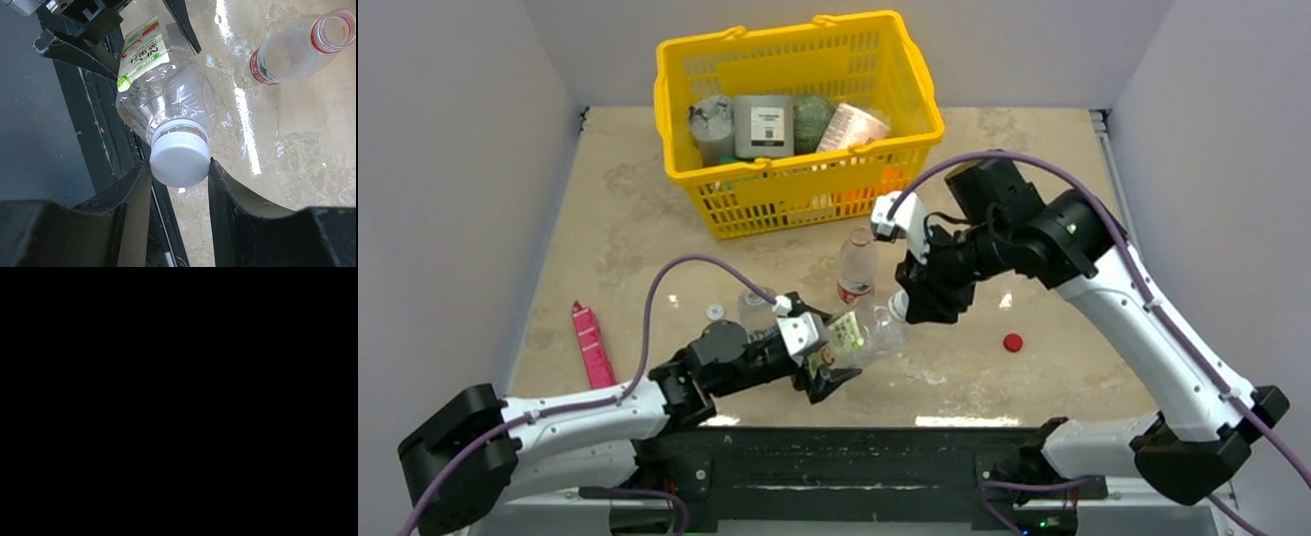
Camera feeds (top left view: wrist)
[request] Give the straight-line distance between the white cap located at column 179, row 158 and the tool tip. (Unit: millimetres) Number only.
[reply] 17
